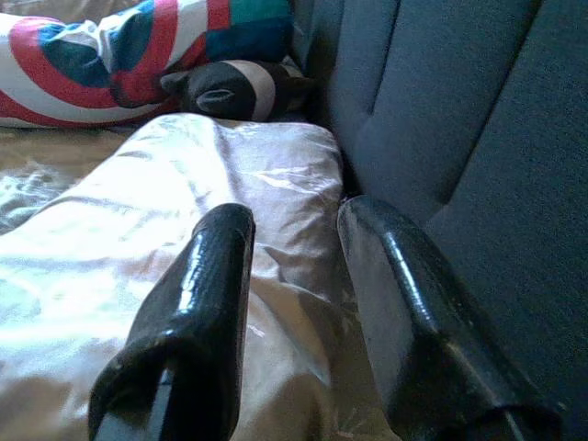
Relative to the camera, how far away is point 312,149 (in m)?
0.575

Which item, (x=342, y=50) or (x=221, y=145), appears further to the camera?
(x=342, y=50)

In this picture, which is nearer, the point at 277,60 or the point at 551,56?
the point at 551,56

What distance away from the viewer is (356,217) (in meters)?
0.091

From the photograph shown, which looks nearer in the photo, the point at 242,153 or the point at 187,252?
the point at 187,252

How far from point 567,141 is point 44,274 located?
1.455 ft

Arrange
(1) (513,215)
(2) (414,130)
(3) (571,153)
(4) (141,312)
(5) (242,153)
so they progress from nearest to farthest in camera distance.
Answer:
(4) (141,312) → (3) (571,153) → (1) (513,215) → (2) (414,130) → (5) (242,153)

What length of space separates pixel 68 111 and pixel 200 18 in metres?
0.316

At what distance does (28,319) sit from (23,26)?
2.114ft

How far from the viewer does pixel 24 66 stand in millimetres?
679

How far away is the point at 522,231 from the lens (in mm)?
296

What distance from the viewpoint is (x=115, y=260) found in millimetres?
362

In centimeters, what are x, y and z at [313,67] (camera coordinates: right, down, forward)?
(5.3, -35.7, 88.9)

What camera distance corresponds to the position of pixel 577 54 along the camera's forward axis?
254 millimetres

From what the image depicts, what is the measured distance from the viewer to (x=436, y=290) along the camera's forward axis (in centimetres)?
6.1

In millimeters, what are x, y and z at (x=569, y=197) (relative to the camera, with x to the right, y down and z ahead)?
(195, -13, 258)

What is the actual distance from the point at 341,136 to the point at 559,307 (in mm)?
506

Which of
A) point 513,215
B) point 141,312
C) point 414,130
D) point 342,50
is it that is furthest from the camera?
point 342,50

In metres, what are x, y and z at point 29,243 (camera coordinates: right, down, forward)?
(-0.267, 0.028, 0.376)

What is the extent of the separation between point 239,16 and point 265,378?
0.713 metres

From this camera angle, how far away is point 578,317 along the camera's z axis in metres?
0.251

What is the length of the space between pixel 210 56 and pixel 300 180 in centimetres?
41.1

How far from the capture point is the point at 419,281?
63 millimetres
